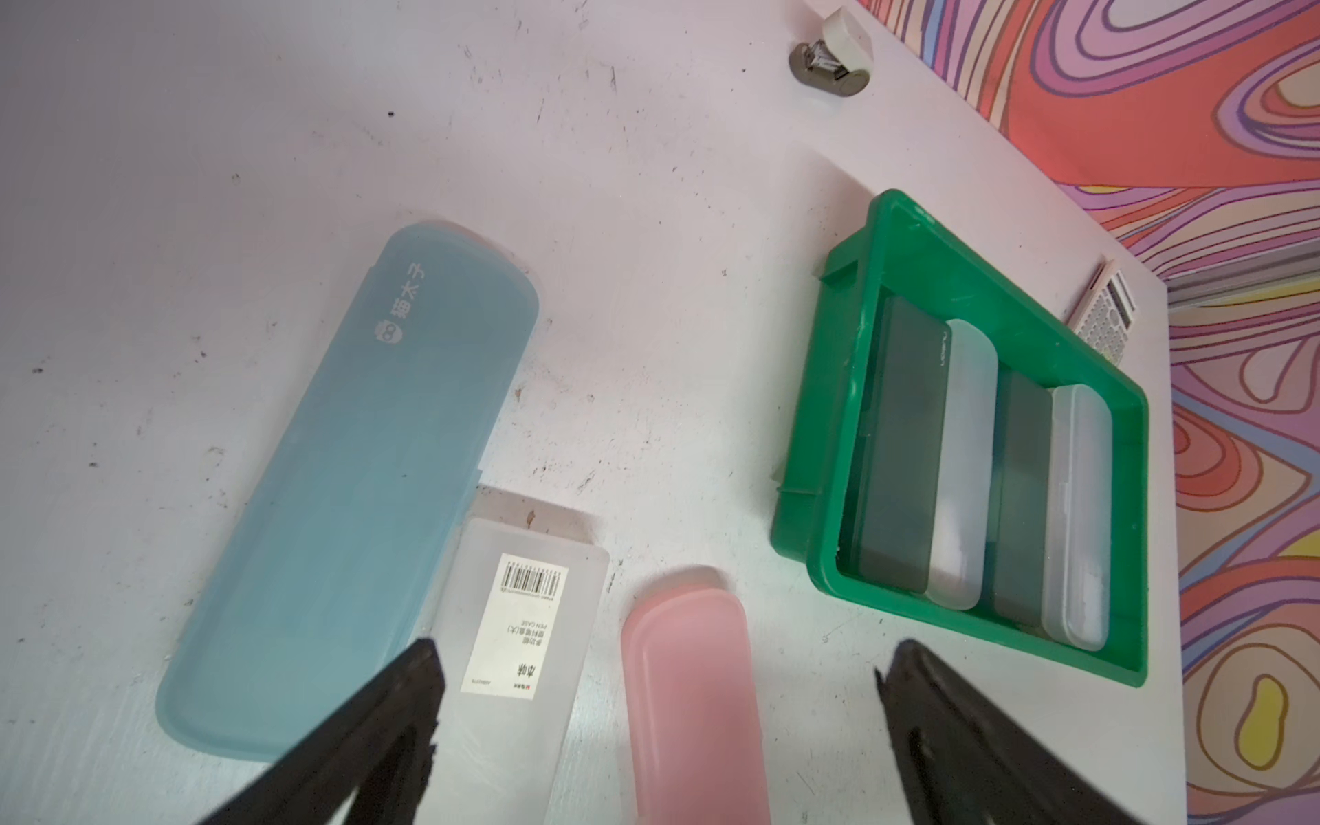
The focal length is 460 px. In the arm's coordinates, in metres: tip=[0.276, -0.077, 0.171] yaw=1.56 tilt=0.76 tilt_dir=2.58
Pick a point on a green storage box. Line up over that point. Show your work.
Green storage box: pixel (905, 256)
Spot straight below the gripper: (532, 565)
Error right in the picture: about 0.262 m
Error up in the picture: about 0.191 m
Picture right, in the arm's axes = (cos(yaw), sin(yaw)) = (cos(1.56), sin(1.56)) = (0.011, 1.000)
Picture up, in the arm's axes = (-sin(yaw), cos(yaw)) = (-1.000, 0.011)
Move = error right * picture right + error up * picture up = 0.262 * (0.011, 1.000) + 0.191 * (-1.000, 0.011) = (-0.188, 0.264) m
Target = tip + move = (0.276, -0.077) + (-0.188, 0.264) = (0.088, 0.187) m
Length of the move = sqrt((-0.188)^2 + 0.264^2) = 0.324 m
Lined up to begin with (within 0.02 m)? 0.324 >= 0.02, so no
